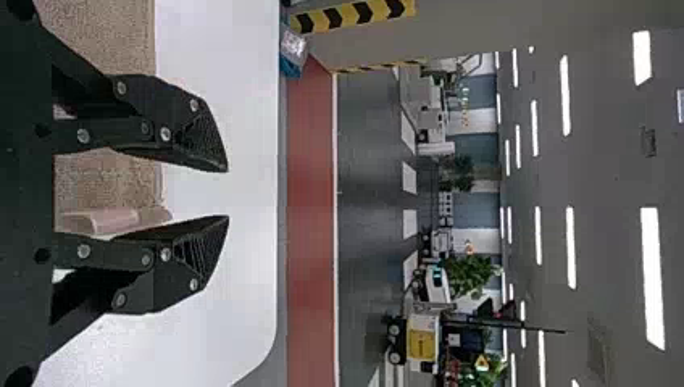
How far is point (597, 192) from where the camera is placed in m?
4.436

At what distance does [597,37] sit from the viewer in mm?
2322

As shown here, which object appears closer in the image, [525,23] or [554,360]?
[525,23]

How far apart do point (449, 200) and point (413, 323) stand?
22.548 ft

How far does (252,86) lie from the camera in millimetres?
379

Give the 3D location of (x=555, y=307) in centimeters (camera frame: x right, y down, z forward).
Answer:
(391.9, 216.8, 653.0)

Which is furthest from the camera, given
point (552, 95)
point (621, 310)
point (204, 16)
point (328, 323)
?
point (552, 95)

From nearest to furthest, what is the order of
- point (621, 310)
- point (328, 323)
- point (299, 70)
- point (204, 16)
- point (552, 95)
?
point (204, 16) → point (299, 70) → point (328, 323) → point (621, 310) → point (552, 95)

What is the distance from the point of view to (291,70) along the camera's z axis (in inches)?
83.06

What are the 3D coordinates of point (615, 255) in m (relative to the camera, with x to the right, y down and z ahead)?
(3.066, 0.728, 3.965)

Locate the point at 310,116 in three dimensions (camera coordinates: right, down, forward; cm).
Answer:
(-27.6, -56.5, 263.5)

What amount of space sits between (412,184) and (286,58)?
6152 millimetres

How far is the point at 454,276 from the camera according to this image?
28.099 ft

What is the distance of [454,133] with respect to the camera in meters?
11.040

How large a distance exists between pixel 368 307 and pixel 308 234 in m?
1.937

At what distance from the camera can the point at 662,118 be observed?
2.995 m

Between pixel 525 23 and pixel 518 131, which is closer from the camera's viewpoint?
pixel 525 23

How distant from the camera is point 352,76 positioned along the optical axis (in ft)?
12.259

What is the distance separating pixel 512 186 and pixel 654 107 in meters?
6.950

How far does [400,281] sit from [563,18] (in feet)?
16.142

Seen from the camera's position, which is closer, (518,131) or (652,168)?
(652,168)

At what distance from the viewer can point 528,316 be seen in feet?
30.132

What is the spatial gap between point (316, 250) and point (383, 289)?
2.403m
